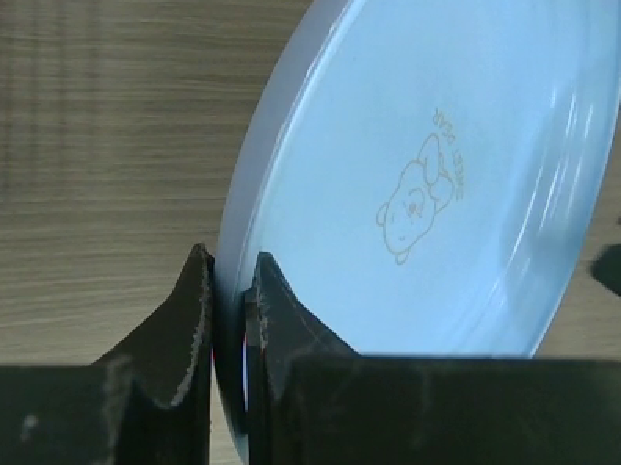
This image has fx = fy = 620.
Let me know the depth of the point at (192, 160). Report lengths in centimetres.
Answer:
About 36.4 centimetres.
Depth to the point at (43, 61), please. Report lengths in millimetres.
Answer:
About 337 millimetres.
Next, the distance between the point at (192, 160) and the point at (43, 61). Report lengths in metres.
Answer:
About 0.104 metres.
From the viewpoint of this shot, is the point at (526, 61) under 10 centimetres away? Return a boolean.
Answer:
False
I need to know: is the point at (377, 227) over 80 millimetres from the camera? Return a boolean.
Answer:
True
